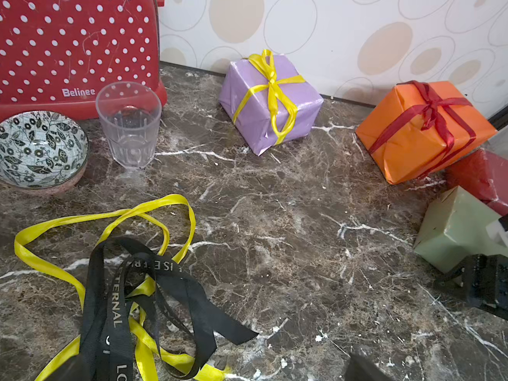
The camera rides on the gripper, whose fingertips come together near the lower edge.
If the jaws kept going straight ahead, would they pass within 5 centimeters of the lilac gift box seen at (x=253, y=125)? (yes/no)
no

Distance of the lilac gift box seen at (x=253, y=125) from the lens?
around 45.0 centimeters

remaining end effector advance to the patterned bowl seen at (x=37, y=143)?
around 31.4 centimeters

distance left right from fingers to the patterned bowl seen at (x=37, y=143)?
25.2 centimeters left

